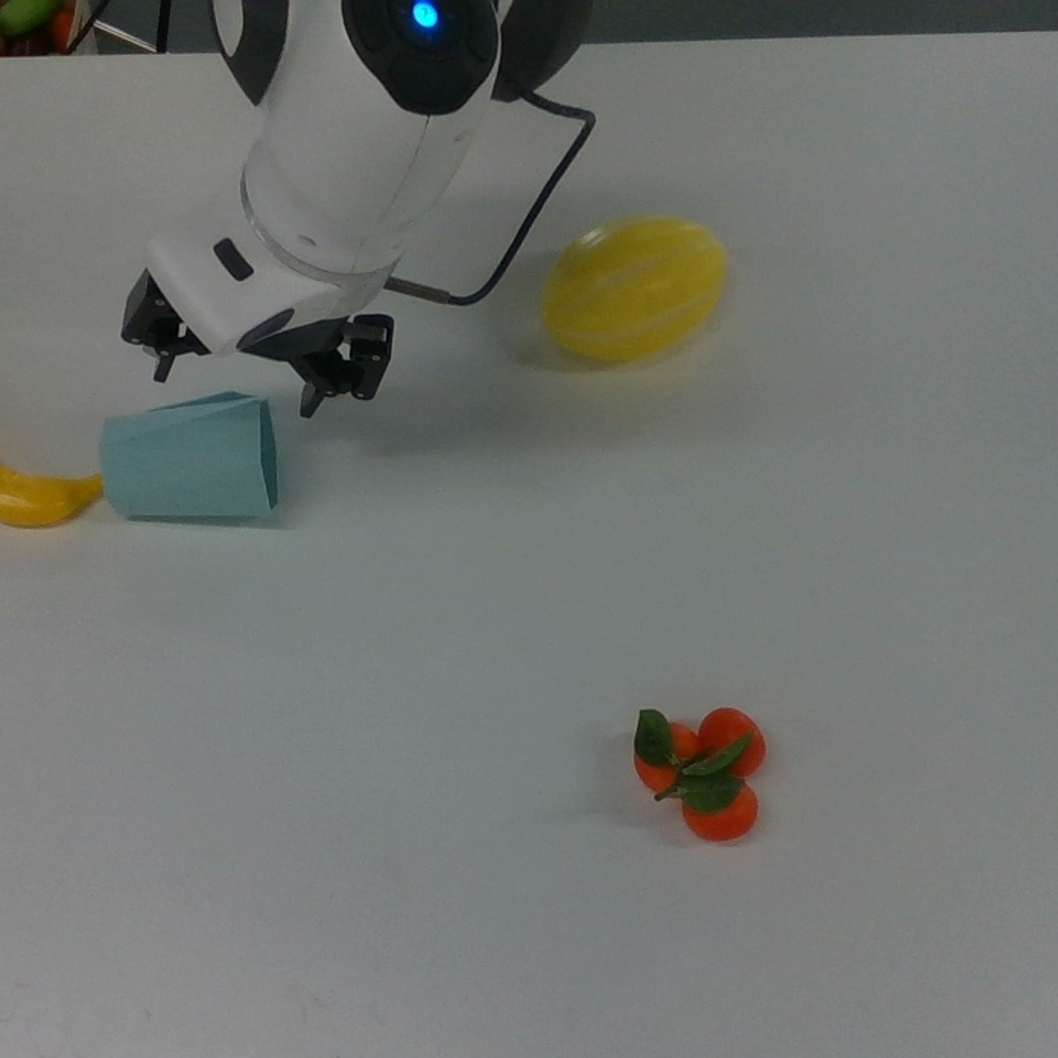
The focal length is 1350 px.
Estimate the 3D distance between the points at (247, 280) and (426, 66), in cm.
14.9
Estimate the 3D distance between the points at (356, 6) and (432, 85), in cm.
4.2
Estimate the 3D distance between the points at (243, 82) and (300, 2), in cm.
5.7
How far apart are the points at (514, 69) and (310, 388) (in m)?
0.261
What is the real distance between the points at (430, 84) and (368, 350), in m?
0.246
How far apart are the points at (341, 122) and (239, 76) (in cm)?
9.0
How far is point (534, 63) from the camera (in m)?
0.655
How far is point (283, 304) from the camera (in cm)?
64.8
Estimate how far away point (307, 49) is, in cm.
55.8
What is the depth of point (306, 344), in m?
0.731
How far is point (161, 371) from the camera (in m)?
0.821
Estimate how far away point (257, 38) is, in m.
0.594
